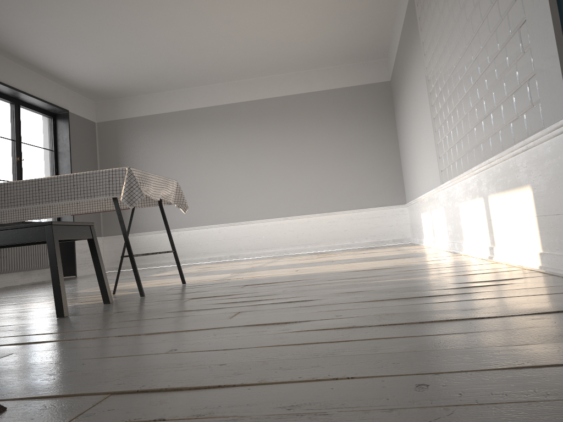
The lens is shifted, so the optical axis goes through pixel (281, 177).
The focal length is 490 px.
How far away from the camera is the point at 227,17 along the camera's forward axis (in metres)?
5.94

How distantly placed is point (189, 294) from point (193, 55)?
16.3 ft

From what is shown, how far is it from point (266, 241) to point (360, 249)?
5.63 feet

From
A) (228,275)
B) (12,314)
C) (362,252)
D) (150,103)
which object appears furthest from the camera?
(150,103)

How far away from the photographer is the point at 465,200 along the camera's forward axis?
3627 millimetres

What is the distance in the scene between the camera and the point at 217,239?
26.5 feet

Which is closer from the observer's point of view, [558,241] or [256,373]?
[256,373]

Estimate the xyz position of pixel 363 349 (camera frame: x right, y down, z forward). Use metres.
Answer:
(0.18, 0.38, 1.08)

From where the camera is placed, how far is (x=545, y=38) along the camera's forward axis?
6.17 feet

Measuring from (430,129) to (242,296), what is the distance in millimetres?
3109

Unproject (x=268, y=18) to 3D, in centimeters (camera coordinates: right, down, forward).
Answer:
(-16, -199, 610)

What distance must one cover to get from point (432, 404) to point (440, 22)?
11.3 feet

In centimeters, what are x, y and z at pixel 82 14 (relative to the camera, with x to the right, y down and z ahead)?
(-226, -185, 552)

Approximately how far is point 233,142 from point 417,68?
3.83 meters

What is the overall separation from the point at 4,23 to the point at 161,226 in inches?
154

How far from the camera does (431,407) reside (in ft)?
2.27

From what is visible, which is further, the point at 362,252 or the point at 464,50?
the point at 362,252

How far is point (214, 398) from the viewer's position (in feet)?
2.76

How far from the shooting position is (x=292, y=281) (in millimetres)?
2942

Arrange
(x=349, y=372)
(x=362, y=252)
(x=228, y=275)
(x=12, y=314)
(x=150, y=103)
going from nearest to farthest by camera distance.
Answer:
(x=349, y=372)
(x=12, y=314)
(x=228, y=275)
(x=362, y=252)
(x=150, y=103)

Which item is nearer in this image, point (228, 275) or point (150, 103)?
point (228, 275)

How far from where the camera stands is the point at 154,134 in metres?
8.43

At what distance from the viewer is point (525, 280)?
76.3 inches
